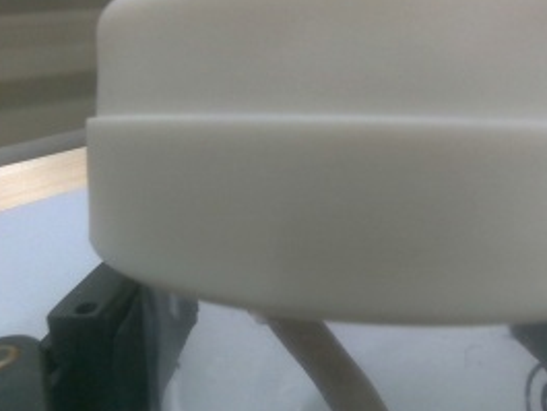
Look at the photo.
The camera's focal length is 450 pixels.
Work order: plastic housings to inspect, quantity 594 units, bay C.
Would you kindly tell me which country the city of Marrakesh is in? Morocco
How far away from the viewer does the spot seen at (x=387, y=180) sit? [centimeters] Just the number. 4.6
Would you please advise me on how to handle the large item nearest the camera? Please grip it gently but securely by its sides, and keep clear of the cable-like piece beneath it.
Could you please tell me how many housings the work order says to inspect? The work order lists 594 units to inspect.
Work out how far pixel (x=176, y=67) is from the spot seen at (x=387, y=180). [centimeters] Just the number. 3.1
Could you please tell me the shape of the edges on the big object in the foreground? Smooth and rounded
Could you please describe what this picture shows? A large, smooth off-white object with a stepped side fills the upper part of the view, with dark gripper-like parts and a greyish cable-like piece below it, over a pale surface.
